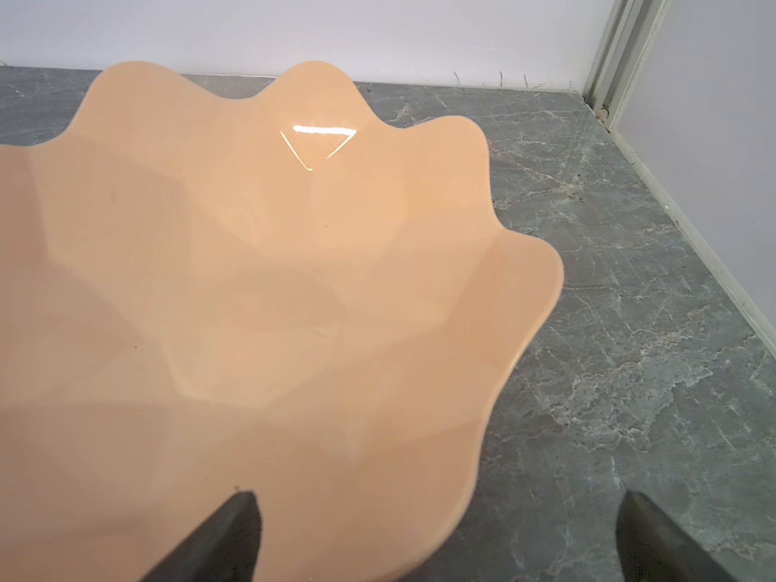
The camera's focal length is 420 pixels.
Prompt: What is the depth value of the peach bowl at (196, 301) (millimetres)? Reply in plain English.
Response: Roughly 195 millimeters from the viewpoint.

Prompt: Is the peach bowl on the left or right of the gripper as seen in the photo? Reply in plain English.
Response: I'd say left.

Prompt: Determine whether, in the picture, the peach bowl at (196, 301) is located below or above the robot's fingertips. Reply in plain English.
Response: The peach bowl at (196, 301) appears above the robot's fingertips in the picture.

